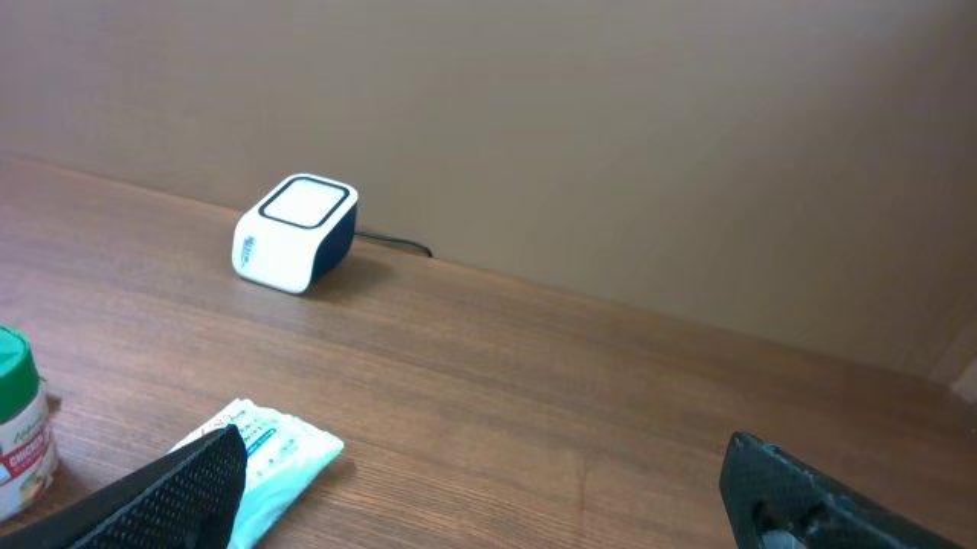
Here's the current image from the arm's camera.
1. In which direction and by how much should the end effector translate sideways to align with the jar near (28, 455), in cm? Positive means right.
-22.3
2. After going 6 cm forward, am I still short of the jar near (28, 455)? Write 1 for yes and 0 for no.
1
